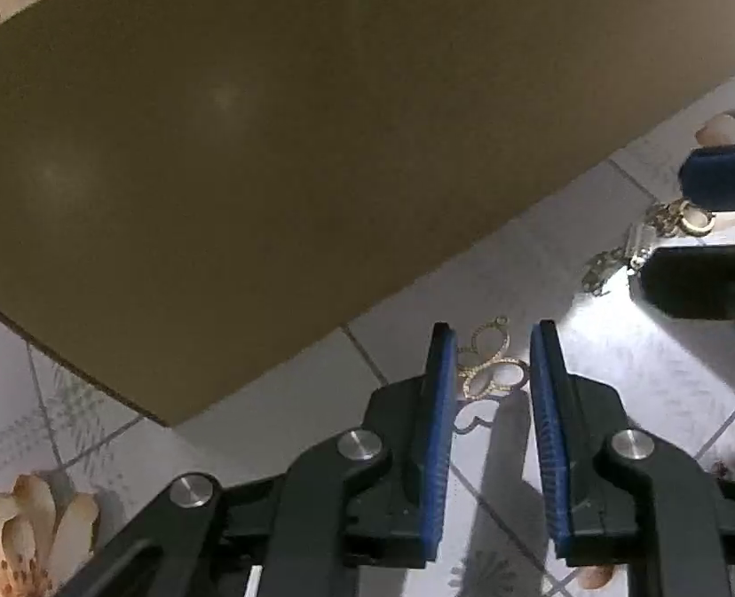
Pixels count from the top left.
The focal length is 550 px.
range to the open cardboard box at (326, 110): 8.4 cm
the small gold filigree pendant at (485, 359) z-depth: 14.0 cm
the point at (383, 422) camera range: 9.5 cm
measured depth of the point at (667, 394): 12.5 cm
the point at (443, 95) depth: 9.5 cm
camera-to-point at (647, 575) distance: 5.4 cm
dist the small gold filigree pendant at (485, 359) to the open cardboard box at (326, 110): 8.1 cm
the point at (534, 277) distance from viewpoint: 14.7 cm
